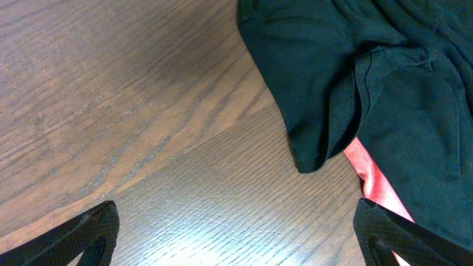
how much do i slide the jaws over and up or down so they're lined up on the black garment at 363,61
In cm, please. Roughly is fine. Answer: 13 cm right, 4 cm up
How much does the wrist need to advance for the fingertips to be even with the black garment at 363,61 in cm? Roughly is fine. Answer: 17 cm
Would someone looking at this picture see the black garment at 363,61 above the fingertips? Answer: yes
